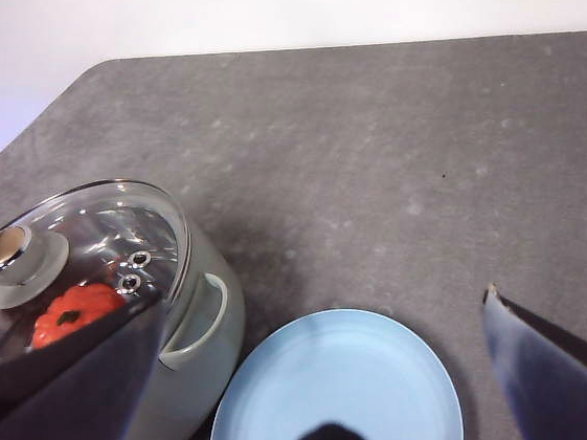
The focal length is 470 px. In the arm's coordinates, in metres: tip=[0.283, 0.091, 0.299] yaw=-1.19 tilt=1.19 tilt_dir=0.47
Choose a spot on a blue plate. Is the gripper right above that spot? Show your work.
Blue plate: pixel (354, 370)
Going straight down, the gripper lands: below the image
Error right in the image ≈ -0.031 m
Error up in the image ≈ 0.125 m
Image right, in the arm's axes = (cos(yaw), sin(yaw)) = (cos(-1.19), sin(-1.19)) = (0.372, -0.928)
Image up, in the arm's axes = (-sin(yaw), cos(yaw)) = (0.928, 0.372)
Move = error right × image right + error up × image up = -0.031 × (0.372, -0.928) + 0.125 × (0.928, 0.372) = (0.104, 0.075) m
Target = tip + move = (0.283, 0.091) + (0.104, 0.075) = (0.387, 0.166) m
Distance to move = √(0.104² + 0.075²) = 0.128 m
Lined up (within 0.02 m)? 0.128 ≥ 0.02, so no
